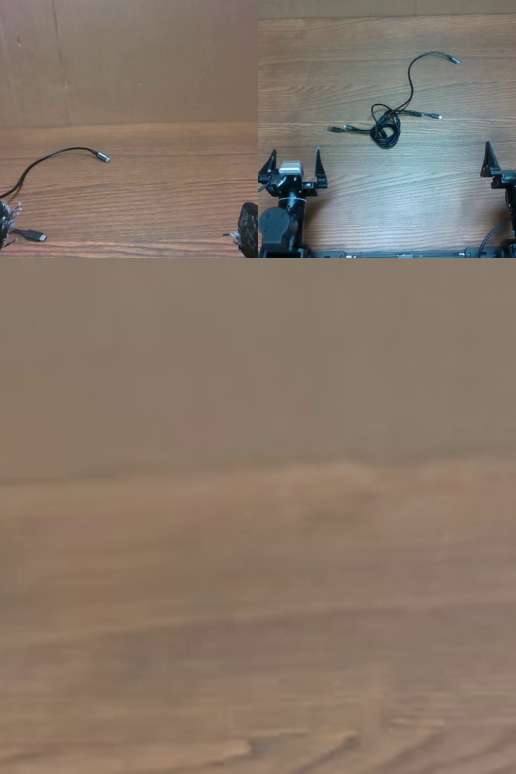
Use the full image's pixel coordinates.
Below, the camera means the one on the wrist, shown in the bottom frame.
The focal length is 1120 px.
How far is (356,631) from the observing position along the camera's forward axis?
460mm

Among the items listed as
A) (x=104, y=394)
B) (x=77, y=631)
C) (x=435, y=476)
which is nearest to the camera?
(x=77, y=631)

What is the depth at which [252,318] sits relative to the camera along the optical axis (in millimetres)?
587

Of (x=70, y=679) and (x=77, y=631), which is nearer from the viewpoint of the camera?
(x=70, y=679)

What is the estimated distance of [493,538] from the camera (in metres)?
0.513

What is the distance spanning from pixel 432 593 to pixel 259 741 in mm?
114

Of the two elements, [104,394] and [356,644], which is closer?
[356,644]

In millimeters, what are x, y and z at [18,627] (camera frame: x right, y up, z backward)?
(-102, -50, -509)

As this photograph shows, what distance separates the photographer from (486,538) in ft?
1.685

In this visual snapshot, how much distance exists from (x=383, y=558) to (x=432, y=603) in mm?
51

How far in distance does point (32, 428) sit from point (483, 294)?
253mm

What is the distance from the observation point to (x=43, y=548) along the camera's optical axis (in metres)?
0.578

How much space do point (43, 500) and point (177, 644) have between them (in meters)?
0.189

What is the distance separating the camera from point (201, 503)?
596 millimetres

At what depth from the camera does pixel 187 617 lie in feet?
1.618

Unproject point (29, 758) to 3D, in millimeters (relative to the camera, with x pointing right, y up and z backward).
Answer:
(-82, -89, -421)

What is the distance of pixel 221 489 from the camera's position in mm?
611
